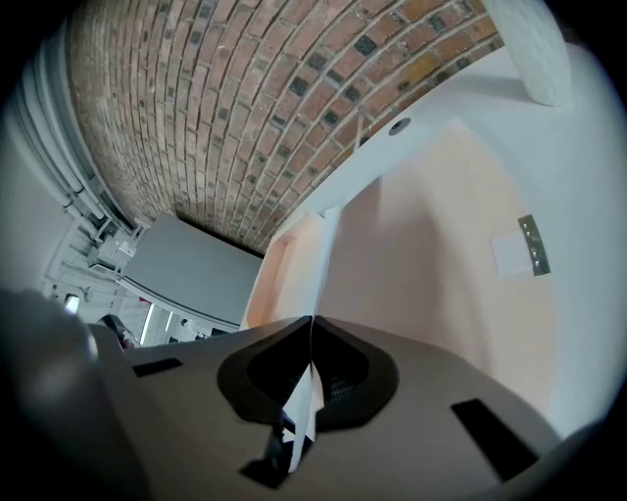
depth reading for the spot at pixel (208, 136) - 15.4 inches
depth order the spot at pixel (439, 201) vs the spot at pixel (285, 156) - farther - the spot at pixel (285, 156)
depth reading for the spot at pixel (244, 302) - 35.6 inches
real distance the spot at pixel (244, 302) to the spot at pixel (301, 277) - 31.0 inches
the spot at pixel (198, 222) distance from viewpoint - 36.9 inches
the spot at pixel (408, 190) camera depth - 7.0 inches
distance camera to the spot at pixel (301, 277) - 12.7 inches
